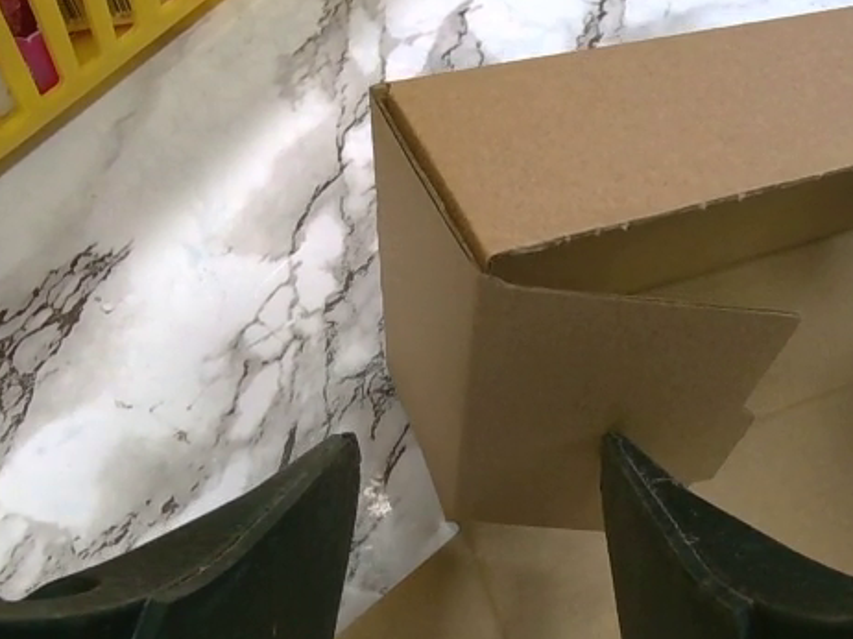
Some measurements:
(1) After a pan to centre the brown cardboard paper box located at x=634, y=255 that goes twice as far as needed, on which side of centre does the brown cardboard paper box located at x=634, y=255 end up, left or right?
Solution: Left.
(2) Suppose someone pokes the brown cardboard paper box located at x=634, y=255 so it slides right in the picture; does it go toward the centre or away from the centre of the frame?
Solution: Away from the centre.
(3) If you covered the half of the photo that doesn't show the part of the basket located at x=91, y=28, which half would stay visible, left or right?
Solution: Left.
